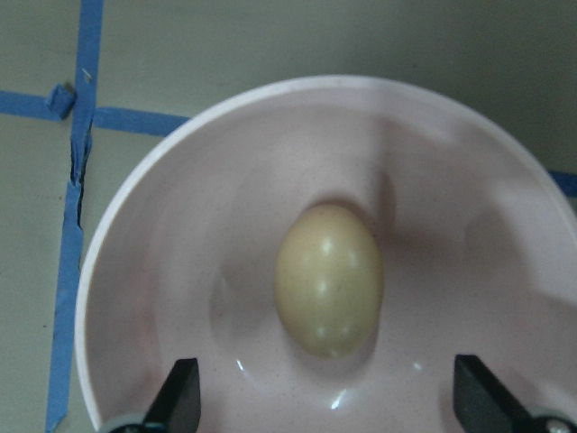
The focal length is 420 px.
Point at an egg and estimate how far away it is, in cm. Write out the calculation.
Pixel: (329, 280)
Opposite edges: (328, 204), (328, 358)
Apparent size = 358 - 204 = 154 px
True size ≈ 5.8 cm
Depth = focal length × true size / apparent size = 420 × 5.8 / 154 = 15.8 cm
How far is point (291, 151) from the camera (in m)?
0.16
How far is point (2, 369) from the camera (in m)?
0.20
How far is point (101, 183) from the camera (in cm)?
18.5
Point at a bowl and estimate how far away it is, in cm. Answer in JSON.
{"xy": [117, 262], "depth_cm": 12.8}
